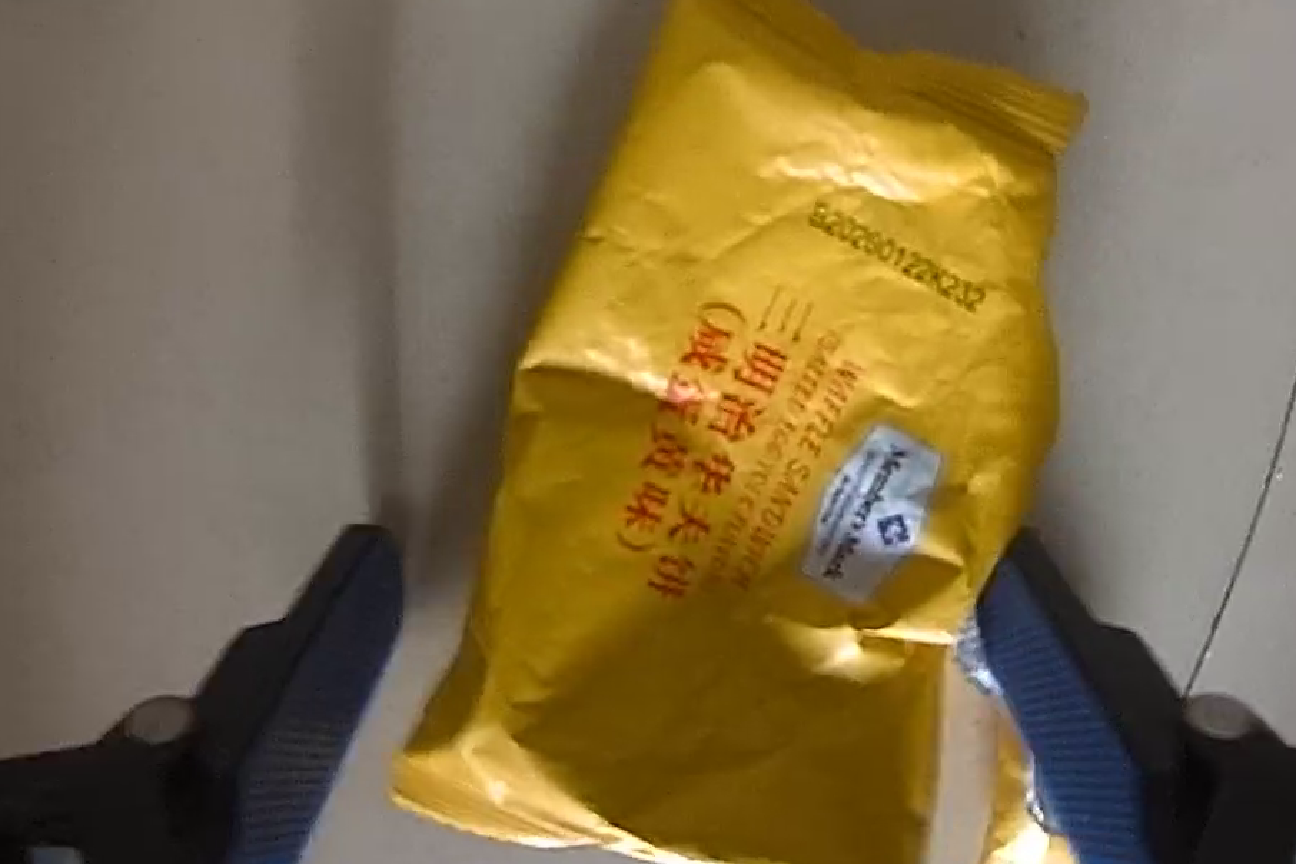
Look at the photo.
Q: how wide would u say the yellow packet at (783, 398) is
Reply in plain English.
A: Close to 0.060m.
